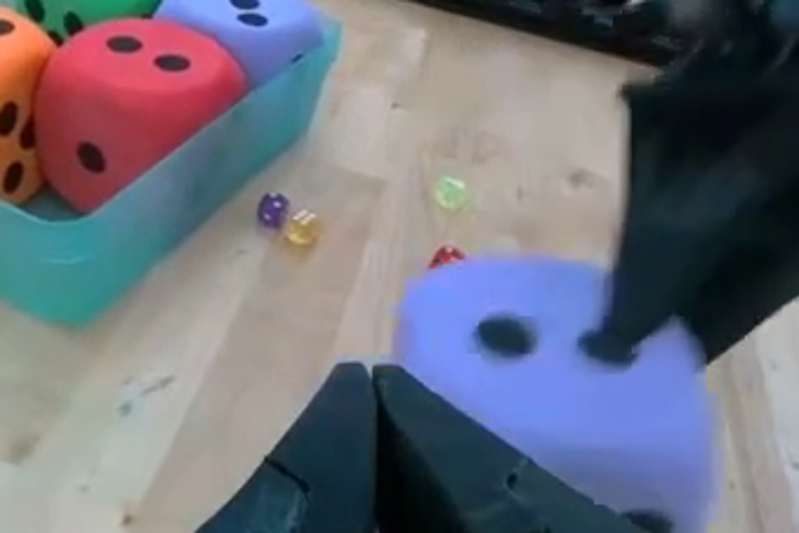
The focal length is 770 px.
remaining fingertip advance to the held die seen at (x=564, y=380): 8 centimetres
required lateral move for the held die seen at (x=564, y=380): Right
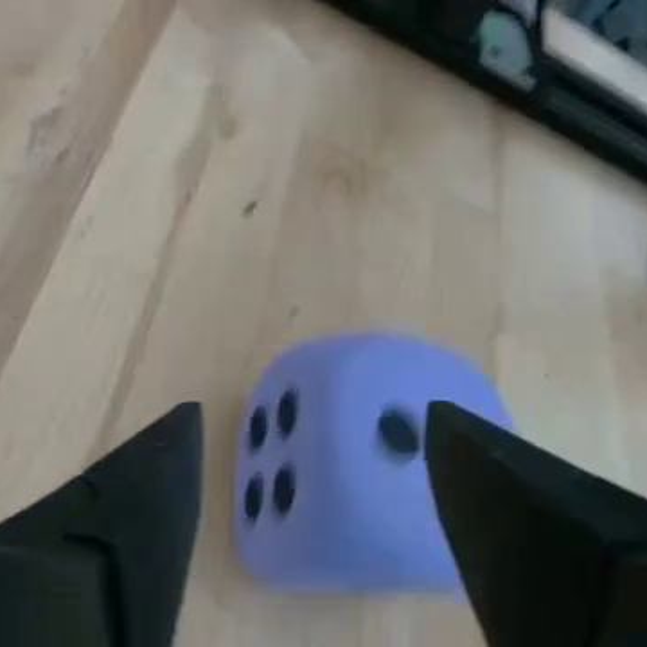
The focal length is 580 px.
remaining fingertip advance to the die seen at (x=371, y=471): 4 centimetres
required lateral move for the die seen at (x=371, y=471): Right
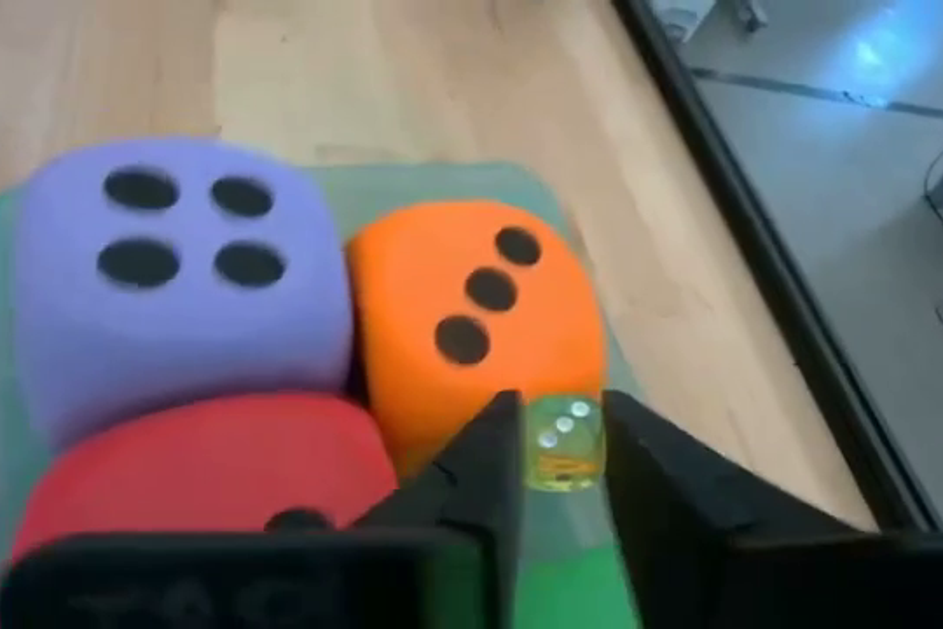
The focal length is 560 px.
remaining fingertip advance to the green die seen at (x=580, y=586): 6 centimetres
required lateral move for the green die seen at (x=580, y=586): Right
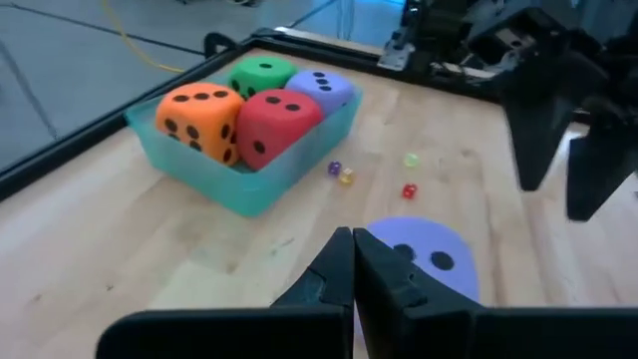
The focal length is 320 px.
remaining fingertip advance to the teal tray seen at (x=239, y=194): 20 centimetres
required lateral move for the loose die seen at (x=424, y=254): Right
